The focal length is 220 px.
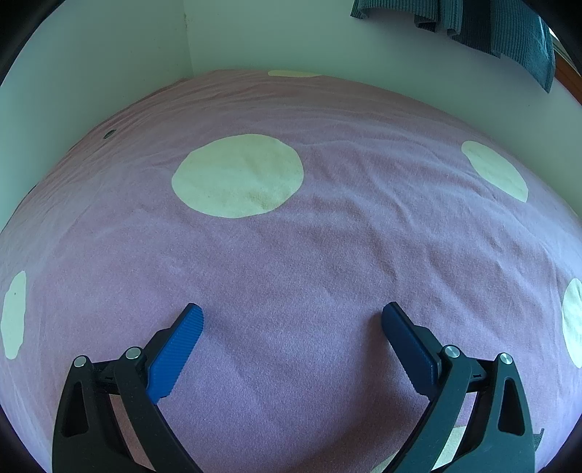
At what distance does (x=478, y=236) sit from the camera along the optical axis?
0.130 m

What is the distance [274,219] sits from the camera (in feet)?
0.500

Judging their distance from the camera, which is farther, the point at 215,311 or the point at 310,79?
the point at 310,79

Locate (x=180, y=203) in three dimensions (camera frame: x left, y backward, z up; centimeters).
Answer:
(9.4, -17.2, 3.5)

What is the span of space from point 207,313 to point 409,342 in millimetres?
103

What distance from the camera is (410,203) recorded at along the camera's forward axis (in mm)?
152

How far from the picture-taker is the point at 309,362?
3.94 inches

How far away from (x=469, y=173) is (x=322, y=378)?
23.4 centimetres

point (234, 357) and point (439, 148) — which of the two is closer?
point (234, 357)

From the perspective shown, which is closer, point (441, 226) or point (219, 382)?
point (219, 382)

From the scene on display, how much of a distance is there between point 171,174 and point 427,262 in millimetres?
237

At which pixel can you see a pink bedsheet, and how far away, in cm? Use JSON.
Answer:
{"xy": [327, 254], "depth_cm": 13.4}

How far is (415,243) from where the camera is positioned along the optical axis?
0.133m

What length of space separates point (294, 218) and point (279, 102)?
0.736 feet

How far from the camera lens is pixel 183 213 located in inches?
6.47

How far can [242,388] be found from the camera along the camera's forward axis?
0.094m

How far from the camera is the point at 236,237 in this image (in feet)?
0.482

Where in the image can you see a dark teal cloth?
(490, 26)

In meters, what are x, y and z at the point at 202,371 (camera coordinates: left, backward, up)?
(0.047, -0.098, -0.066)
